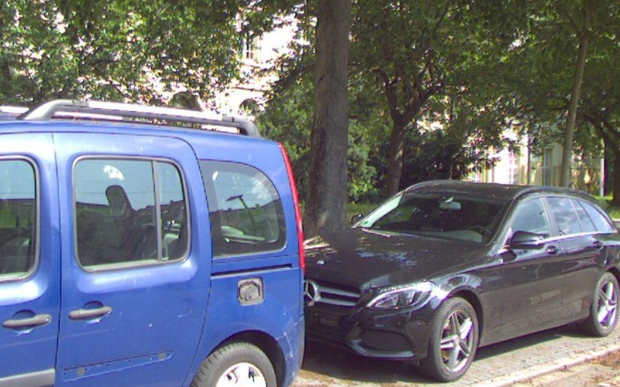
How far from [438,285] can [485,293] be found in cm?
57

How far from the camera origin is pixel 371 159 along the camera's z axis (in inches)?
1329

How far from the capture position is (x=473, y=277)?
618cm

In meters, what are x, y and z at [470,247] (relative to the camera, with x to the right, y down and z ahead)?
(1.32, 0.43, 6.77)

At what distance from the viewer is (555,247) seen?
7.38 m

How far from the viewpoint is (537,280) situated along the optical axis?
23.0ft

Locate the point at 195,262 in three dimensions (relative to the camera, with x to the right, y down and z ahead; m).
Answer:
(-0.59, 0.34, 3.87)

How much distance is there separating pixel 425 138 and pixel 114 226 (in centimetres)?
3218

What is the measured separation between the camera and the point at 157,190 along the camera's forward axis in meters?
3.72

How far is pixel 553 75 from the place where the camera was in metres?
24.5

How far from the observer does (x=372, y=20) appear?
58.1 feet

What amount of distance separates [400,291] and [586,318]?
2845mm

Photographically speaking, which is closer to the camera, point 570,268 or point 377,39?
point 570,268

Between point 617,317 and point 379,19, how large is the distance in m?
9.90

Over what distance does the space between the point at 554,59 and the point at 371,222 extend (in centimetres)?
1469

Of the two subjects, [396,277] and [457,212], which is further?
[457,212]

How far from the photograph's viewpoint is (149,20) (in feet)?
47.2

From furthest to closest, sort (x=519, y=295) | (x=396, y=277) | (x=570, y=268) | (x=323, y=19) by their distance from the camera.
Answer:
1. (x=323, y=19)
2. (x=570, y=268)
3. (x=519, y=295)
4. (x=396, y=277)

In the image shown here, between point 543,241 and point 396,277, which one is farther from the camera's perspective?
point 543,241

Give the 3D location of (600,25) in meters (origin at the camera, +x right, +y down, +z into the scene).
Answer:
(5.67, -3.25, 16.41)

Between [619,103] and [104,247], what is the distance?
2986 centimetres

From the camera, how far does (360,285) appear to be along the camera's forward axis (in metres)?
6.01

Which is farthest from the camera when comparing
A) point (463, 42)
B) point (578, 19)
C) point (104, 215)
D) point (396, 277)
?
point (463, 42)
